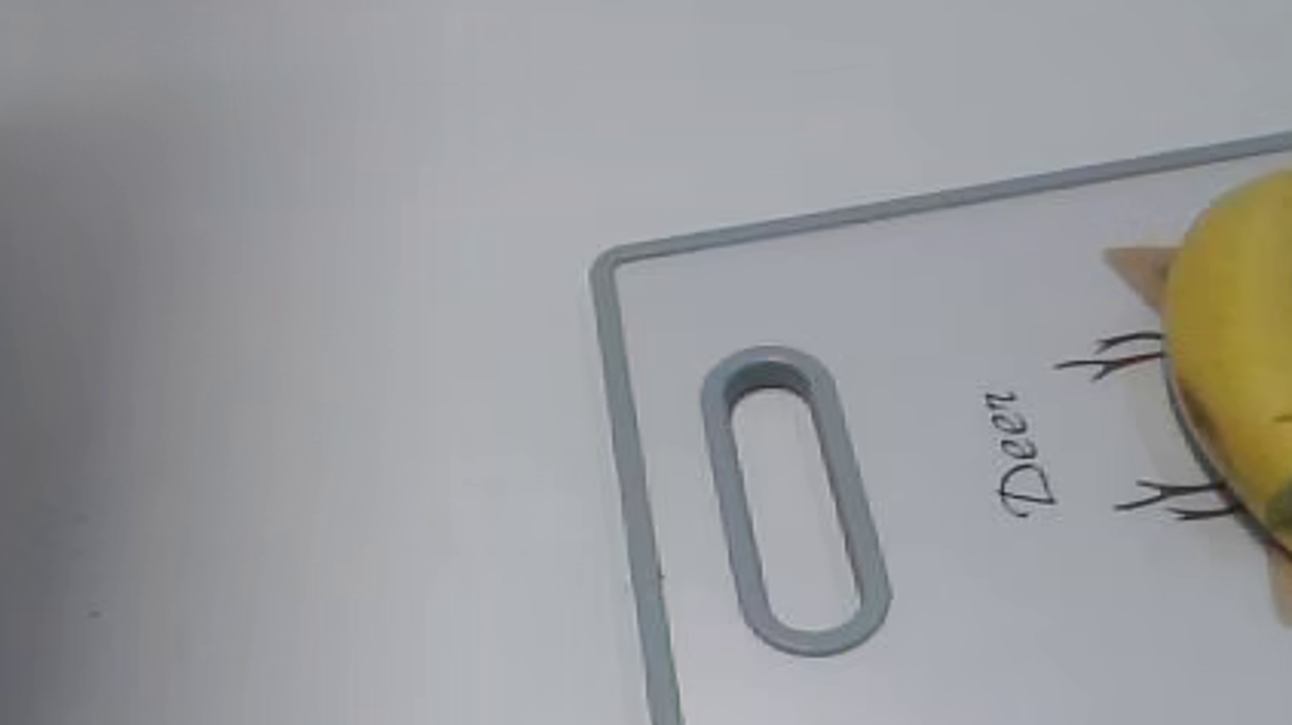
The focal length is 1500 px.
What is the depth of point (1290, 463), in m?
0.375
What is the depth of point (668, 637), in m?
0.391
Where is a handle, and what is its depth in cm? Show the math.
Location: (757, 368)
Edge pixels: (721, 519), (861, 485)
Apparent span = sqrt((861 - 721)^2 + (519 - 485)^2) = 144 px
Actual span ≈ 4.0 cm
Depth = focal length * actual span / apparent span = 1500 * 4.0 / 144 = 41.7 cm
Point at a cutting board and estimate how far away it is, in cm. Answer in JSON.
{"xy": [941, 558], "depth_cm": 39.8}
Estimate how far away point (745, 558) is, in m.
0.404
